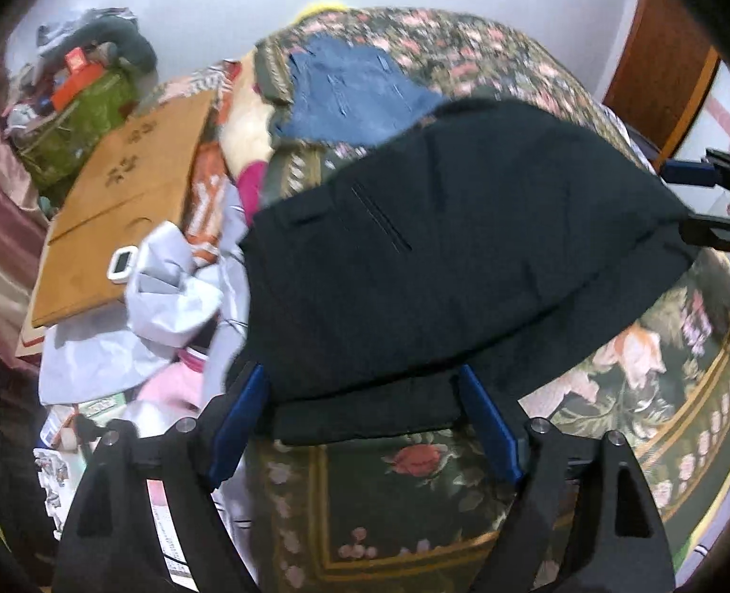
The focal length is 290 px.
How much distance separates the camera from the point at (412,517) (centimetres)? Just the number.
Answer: 8.5
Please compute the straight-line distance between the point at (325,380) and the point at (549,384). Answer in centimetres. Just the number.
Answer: 9.7
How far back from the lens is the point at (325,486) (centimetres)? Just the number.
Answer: 10.5
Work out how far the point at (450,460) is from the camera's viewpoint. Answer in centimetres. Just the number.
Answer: 9.9
